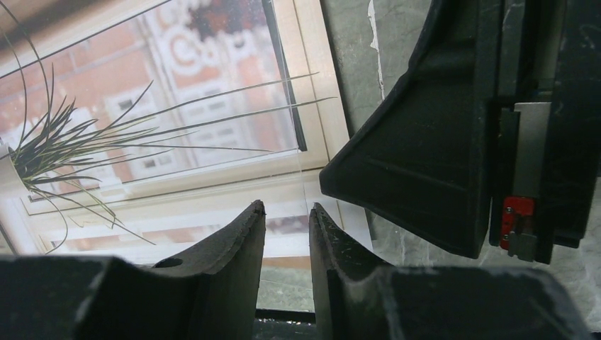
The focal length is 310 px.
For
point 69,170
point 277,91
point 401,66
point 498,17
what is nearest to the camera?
point 498,17

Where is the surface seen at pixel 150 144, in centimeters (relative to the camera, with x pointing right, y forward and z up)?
(-10.3, 21.1, 1.9)

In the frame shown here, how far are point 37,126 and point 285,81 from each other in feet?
0.687

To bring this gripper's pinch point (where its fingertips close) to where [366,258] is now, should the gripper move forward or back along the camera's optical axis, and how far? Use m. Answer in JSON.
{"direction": "back", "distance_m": 0.069}

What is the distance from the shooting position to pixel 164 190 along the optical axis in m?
0.222

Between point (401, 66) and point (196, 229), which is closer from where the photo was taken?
point (401, 66)

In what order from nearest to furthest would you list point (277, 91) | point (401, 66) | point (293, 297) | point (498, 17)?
point (498, 17), point (401, 66), point (277, 91), point (293, 297)

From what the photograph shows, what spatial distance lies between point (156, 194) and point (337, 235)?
0.173 metres

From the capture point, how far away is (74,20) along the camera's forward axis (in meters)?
0.198

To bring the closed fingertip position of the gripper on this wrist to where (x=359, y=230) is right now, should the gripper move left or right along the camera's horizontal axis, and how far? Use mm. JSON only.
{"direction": "right", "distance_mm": 43}

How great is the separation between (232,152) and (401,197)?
0.114 meters

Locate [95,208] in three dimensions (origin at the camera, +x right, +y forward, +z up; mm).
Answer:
(-170, 252, -30)

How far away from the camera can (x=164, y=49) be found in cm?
18.5

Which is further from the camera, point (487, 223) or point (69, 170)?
point (69, 170)

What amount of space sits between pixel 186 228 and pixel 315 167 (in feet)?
0.374

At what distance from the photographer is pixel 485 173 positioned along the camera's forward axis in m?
0.088

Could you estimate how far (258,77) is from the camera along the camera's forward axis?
6.87 inches

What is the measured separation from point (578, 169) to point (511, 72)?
1.09 inches

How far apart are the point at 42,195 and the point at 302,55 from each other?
0.854 ft

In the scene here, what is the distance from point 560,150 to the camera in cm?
7.3

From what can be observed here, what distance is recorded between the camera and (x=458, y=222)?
105 mm

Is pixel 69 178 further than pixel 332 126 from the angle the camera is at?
Yes

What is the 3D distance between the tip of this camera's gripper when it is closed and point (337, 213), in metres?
0.050

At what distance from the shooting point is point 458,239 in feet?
0.338

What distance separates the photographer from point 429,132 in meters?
0.105

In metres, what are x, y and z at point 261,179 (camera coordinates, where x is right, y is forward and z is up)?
(-0.025, 0.197, -0.005)

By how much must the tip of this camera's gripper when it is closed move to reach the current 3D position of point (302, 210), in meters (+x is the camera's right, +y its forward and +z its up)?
(0.008, 0.046, -0.007)
